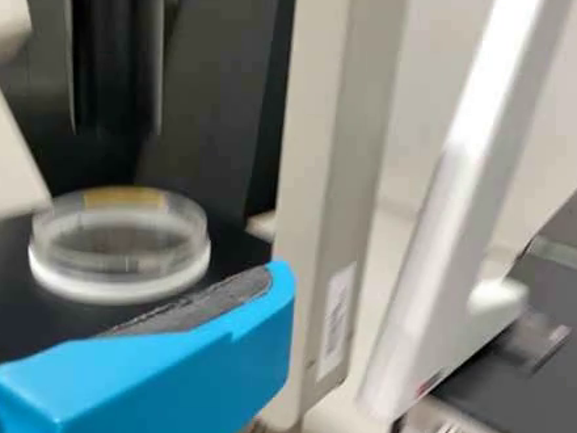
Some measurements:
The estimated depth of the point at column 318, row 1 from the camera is 0.195 m.
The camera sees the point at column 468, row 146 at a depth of 0.253 m.
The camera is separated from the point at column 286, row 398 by 0.262 m.
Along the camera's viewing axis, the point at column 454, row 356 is 0.310 m out.
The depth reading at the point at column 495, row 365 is 0.343 m.
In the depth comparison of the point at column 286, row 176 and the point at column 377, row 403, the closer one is the point at column 286, row 176.
